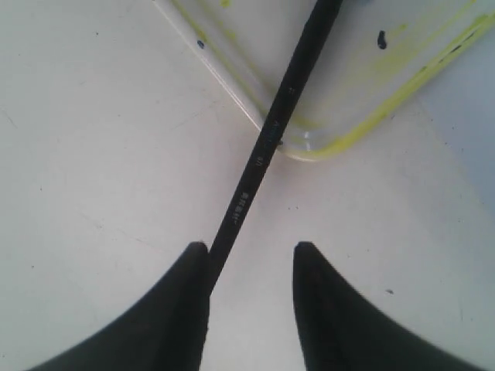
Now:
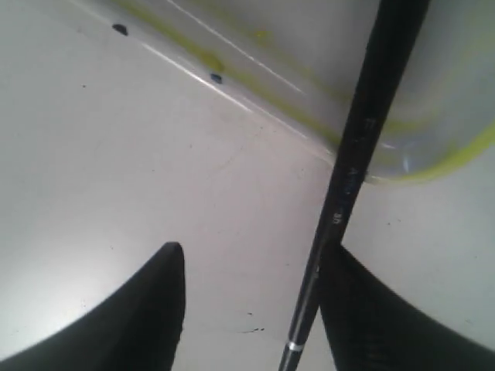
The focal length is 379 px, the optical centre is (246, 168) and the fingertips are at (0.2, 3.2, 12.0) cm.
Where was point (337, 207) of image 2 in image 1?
[261, 151]
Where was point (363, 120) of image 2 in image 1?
[288, 88]
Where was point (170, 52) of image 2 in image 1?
[174, 18]
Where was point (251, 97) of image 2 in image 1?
[219, 67]
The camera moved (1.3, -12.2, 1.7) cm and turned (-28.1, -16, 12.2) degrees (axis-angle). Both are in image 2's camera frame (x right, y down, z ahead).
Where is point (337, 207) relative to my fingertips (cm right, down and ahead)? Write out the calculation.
In image 1: (261, 151)
Lens distortion: small
Corrected for the turn = (261, 151) rotated by (28.1, 16, -12.2) degrees = (356, -81)
Disparity in y = -81 - 207 = -288 px
Pixels from centre = -81 - 168 = -249 px
Depth = (focal length * move down - pixels from centre * move ahead) / disparity = (379 * (-12.2) - (-249) * 1.7) / (-288) = (-4623.8 - (-423.3)) / (-288) = -4200.5 / (-288) = 14.6 cm
Right of the camera = (x - centre x) * depth / focal length = (337 - 246) * 14.6 / 379 = 3.5 cm
Down from the camera = (y - centre y) * depth / focal length = (207 - 168) * 14.6 / 379 = 1.5 cm
From the fingertips = (right, down, depth) - fingertips = (3.5, 1.5, 14.6) - (0.2, 3.2, 12.0) = (3.3, -1.7, 2.6) cm
Is that point where the fingertips would close? no
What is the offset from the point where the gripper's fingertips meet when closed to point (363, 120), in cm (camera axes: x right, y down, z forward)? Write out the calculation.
In image 1: (288, 88)
Lens distortion: small
Corrected for the turn = (288, 88) rotated by (28.1, 16, -12.2) degrees = (383, -194)
Disparity in y = -194 - 120 = -314 px
Pixels from centre = -194 - 168 = -362 px
Depth = (focal length * move down - pixels from centre * move ahead) / disparity = (379 * (-12.2) - (-362) * 1.7) / (-314) = (-4623.8 - (-615.4)) / (-314) = -4008.4 / (-314) = 12.8 cm
Right of the camera = (x - centre x) * depth / focal length = (363 - 246) * 12.8 / 379 = 4.0 cm
Down from the camera = (y - centre y) * depth / focal length = (120 - 168) * 12.8 / 379 = -1.6 cm
From the fingertips = (right, down, depth) - fingertips = (4.0, -1.6, 12.8) - (0.2, 3.2, 12.0) = (3.8, -4.8, 0.8) cm
Is that point where the fingertips would close? no
